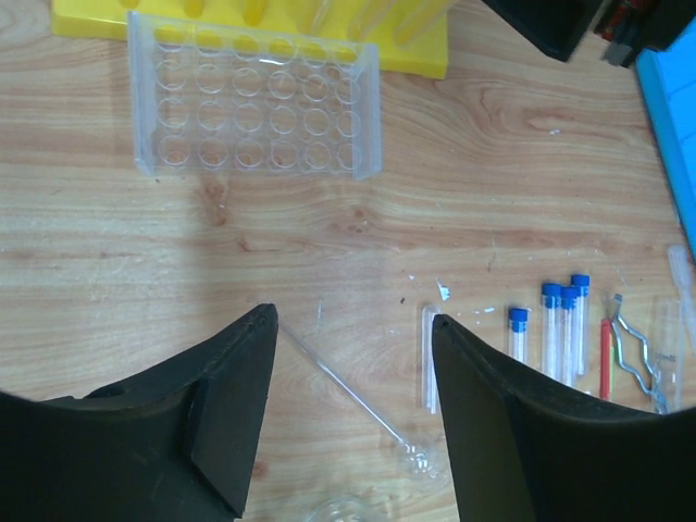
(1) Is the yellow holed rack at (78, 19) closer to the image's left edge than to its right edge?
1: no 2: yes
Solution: 2
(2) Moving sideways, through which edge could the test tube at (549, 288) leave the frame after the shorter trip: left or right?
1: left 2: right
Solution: 2
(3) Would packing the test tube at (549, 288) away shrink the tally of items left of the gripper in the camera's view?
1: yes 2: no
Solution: 2
